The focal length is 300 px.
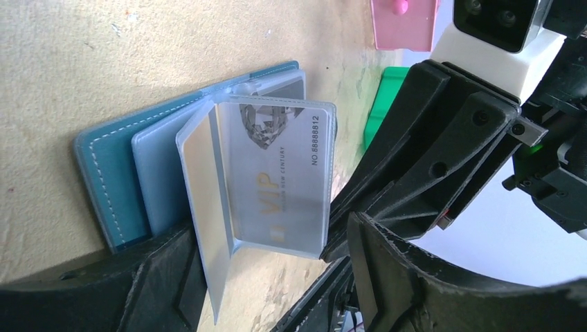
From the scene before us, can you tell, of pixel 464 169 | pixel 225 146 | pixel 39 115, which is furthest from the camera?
pixel 464 169

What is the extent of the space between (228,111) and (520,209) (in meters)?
0.742

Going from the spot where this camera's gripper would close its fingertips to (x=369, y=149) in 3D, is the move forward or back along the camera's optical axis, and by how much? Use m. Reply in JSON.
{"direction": "forward", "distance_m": 0.034}

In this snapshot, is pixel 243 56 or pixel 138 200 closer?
pixel 138 200

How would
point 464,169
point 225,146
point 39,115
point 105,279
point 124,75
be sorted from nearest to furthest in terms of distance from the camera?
point 105,279 < point 39,115 < point 124,75 < point 225,146 < point 464,169

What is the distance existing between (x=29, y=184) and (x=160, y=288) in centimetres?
4.9

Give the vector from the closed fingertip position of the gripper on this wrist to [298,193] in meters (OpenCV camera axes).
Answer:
(0.008, -0.011, 0.005)

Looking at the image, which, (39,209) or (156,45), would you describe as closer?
(39,209)

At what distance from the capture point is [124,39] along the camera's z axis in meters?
0.103

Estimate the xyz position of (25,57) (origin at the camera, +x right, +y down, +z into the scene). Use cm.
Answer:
(-7.3, -3.0, 8.0)

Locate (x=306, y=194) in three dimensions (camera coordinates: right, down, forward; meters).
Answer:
(0.005, 0.014, 0.153)

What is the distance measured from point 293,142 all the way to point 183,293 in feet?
0.253

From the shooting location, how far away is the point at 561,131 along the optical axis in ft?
0.711

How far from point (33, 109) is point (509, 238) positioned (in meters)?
0.821

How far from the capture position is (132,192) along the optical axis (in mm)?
107

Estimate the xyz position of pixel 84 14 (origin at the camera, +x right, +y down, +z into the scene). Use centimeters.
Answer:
(-6.5, -4.7, 9.1)

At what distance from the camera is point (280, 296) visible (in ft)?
0.903

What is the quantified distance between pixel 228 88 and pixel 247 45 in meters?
0.033

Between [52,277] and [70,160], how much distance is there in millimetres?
38

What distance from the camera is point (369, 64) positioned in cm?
41.9

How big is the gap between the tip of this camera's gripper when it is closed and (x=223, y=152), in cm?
4.4

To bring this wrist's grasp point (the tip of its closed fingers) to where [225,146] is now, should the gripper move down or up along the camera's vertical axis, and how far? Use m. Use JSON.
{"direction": "up", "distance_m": 0.035}

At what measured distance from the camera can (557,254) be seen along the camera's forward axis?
2.053ft

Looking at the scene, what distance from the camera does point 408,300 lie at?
0.235 ft

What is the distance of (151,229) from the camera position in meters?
0.116

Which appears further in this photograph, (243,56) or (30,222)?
(243,56)

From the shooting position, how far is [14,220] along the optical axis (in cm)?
8.4
